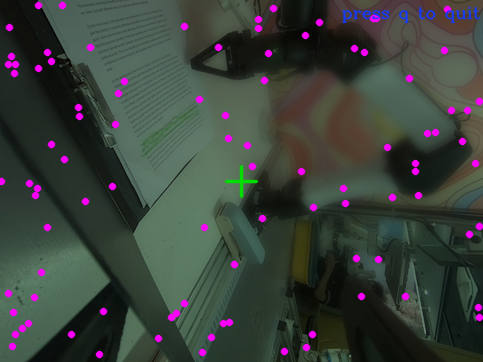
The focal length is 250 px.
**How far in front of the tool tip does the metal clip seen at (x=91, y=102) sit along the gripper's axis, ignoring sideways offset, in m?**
0.212

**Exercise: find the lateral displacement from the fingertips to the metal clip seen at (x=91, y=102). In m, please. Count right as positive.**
-0.151

